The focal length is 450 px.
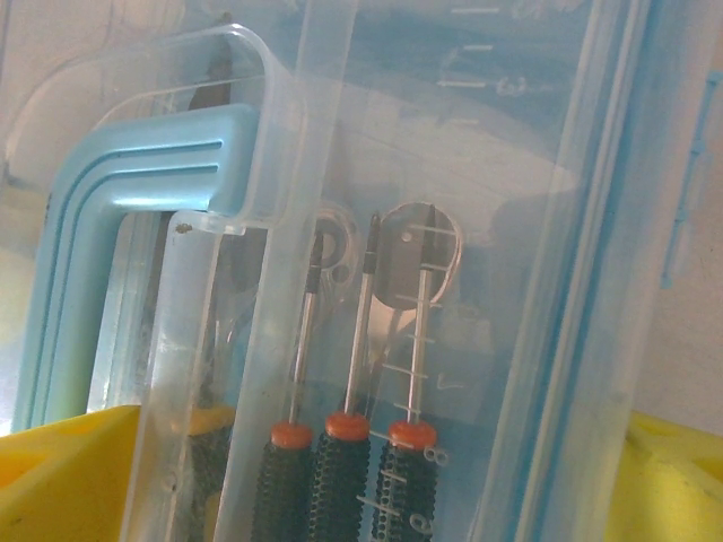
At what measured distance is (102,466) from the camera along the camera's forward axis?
7.5 centimetres

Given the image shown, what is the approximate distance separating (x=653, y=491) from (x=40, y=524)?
9.1 cm

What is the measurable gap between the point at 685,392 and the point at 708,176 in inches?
2.93

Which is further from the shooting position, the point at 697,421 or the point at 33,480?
the point at 697,421

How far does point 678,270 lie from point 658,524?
10.8 cm

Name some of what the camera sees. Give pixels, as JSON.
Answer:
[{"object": "blue handle", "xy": [96, 192]}]

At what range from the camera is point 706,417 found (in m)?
0.149

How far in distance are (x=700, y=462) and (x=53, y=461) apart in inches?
3.99

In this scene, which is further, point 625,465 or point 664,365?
point 664,365

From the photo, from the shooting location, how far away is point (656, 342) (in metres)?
0.154

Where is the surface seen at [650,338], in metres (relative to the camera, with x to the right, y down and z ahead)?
(0.102, 0.024, 0.155)

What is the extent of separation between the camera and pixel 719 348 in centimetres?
14.8

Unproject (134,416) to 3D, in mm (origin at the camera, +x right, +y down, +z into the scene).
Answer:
(-44, 28, 86)

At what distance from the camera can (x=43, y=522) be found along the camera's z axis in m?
0.062

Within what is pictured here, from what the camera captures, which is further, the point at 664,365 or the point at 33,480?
the point at 664,365

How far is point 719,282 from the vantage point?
0.487 feet

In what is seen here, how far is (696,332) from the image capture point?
0.493ft

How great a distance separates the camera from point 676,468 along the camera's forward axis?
0.217 feet
